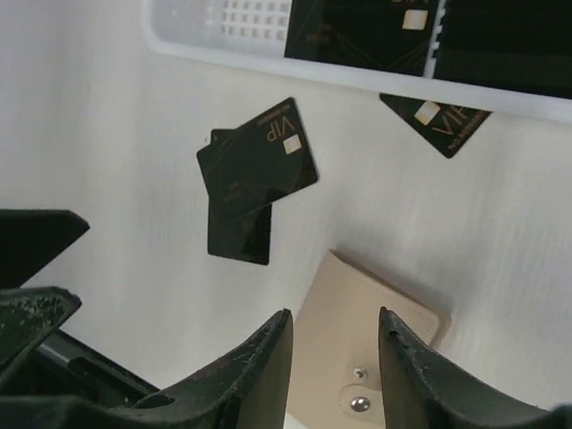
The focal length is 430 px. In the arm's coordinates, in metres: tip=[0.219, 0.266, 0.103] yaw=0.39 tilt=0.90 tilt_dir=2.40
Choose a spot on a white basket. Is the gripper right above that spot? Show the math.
White basket: pixel (227, 31)
Spot straight below the gripper: (417, 287)
Error right in the image ≈ -0.123 m
Error up in the image ≈ 0.154 m
Image right, in the arm's axes = (cos(yaw), sin(yaw)) = (cos(0.39), sin(0.39)) = (0.925, 0.380)
Image up, in the arm's axes = (-sin(yaw), cos(yaw)) = (-0.380, 0.925)
Move = error right * image right + error up * image up = -0.123 * (0.925, 0.380) + 0.154 * (-0.380, 0.925) = (-0.172, 0.096) m
Target = tip + move = (0.219, 0.266) + (-0.172, 0.096) = (0.047, 0.362) m
Distance to move = sqrt((-0.172)^2 + 0.096^2) = 0.197 m
Lined up (within 0.02 m)? 0.197 >= 0.02, so no
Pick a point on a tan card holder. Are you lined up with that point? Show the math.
Tan card holder: pixel (335, 390)
Spot straight below the gripper: (417, 287)
Error right in the image ≈ -0.045 m
Error up in the image ≈ -0.063 m
Image right, in the arm's axes = (cos(yaw), sin(yaw)) = (cos(0.39), sin(0.39)) = (0.925, 0.380)
Image up, in the arm's axes = (-sin(yaw), cos(yaw)) = (-0.380, 0.925)
Move = error right * image right + error up * image up = -0.045 * (0.925, 0.380) + (-0.063) * (-0.380, 0.925) = (-0.018, -0.075) m
Target = tip + move = (0.219, 0.266) + (-0.018, -0.075) = (0.201, 0.191) m
Distance to move = sqrt((-0.018)^2 + (-0.075)^2) = 0.077 m
Lined up (within 0.02 m)? 0.077 >= 0.02, so no
